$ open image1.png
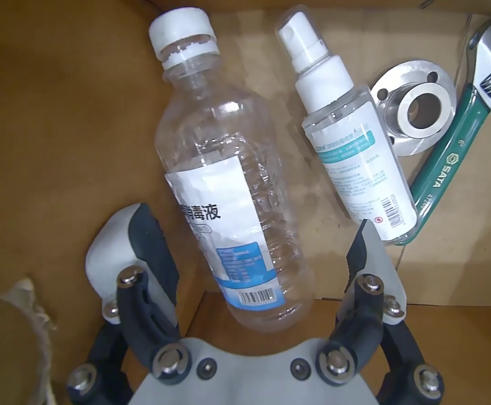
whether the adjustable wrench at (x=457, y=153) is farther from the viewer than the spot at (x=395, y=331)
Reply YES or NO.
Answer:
YES
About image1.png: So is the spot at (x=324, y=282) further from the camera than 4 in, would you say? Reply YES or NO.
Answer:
YES
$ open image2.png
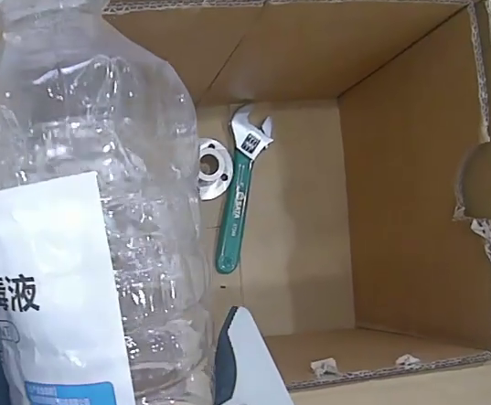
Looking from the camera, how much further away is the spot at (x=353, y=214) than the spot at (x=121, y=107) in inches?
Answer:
14.1 in
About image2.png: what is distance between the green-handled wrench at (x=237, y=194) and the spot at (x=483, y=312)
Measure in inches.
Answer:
7.8 in
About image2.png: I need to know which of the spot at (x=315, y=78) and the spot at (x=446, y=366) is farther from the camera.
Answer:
the spot at (x=315, y=78)
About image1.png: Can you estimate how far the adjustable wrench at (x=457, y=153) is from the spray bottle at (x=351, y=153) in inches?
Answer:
3.2 in
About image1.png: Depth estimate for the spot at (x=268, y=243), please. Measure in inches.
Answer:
4.9 in
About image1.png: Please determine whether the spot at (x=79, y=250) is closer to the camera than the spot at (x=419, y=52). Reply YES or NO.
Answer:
YES
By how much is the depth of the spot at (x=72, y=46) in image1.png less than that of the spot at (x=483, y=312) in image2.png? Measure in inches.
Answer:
9.7 in
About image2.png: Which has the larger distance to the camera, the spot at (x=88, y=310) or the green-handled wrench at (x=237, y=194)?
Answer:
the green-handled wrench at (x=237, y=194)
